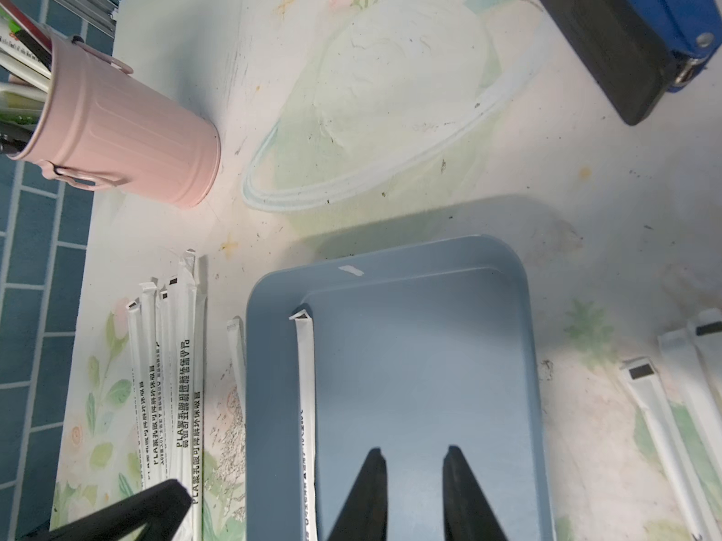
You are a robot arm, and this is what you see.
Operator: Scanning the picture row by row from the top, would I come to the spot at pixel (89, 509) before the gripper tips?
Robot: no
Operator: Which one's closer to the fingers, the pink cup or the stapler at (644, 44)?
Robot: stapler
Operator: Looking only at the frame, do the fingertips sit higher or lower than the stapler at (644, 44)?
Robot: lower
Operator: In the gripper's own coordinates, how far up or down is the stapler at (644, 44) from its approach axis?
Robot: up by 116 mm
